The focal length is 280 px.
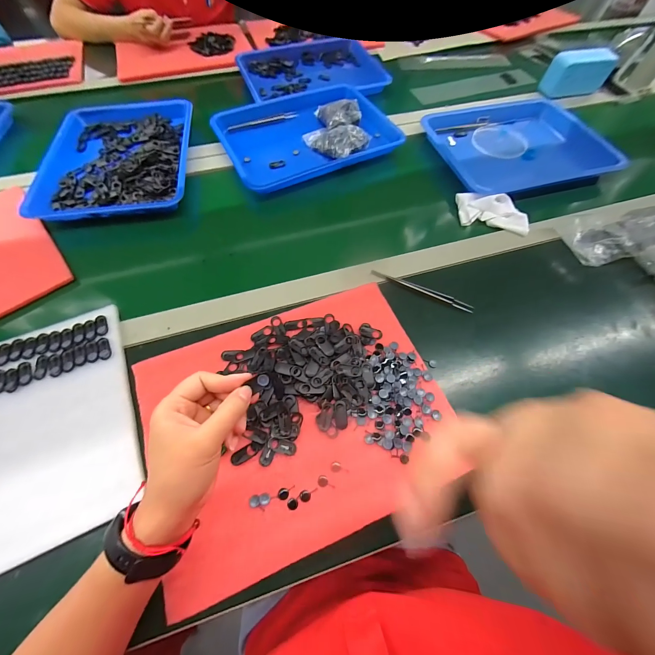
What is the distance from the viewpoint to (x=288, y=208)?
82.2 cm

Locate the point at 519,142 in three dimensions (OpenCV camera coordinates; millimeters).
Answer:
(410, -394, 593)

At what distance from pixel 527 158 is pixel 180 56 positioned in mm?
908

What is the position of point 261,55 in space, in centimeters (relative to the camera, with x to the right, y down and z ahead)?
(-17.5, -71.8, 73.5)

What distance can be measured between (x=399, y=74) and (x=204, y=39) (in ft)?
1.775

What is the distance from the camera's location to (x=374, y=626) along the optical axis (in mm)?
222

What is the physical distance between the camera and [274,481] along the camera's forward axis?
0.296 meters

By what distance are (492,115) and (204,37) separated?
0.788m

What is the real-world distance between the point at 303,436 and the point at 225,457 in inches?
3.44

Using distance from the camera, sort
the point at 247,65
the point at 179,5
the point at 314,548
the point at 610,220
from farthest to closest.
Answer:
the point at 179,5 → the point at 247,65 → the point at 610,220 → the point at 314,548

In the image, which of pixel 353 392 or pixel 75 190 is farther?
pixel 75 190

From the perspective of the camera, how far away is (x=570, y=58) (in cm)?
62.7

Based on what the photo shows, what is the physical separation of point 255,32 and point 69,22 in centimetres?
49.5

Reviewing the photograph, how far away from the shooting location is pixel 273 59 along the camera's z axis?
737 millimetres

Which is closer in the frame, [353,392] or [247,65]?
[353,392]

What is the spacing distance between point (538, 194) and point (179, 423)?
686 millimetres

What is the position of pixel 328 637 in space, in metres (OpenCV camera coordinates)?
(0.000, 0.251, 0.225)

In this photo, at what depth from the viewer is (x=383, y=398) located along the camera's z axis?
332mm

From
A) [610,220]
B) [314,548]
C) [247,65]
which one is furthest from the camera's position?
[247,65]

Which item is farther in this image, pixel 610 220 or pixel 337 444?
pixel 610 220

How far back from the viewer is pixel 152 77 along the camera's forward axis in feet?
2.316

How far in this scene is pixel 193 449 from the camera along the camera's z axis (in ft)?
0.667

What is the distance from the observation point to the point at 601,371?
1.213ft
